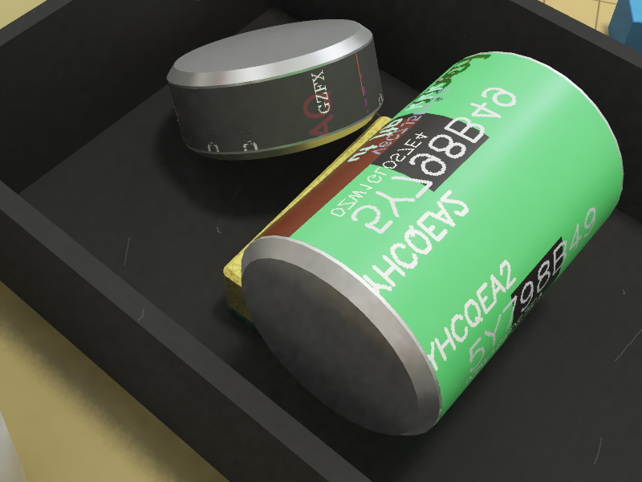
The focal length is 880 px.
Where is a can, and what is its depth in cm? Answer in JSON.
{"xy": [433, 240], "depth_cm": 23.3}
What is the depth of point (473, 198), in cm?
24.2
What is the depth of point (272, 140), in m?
0.33
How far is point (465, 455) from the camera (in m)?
0.31
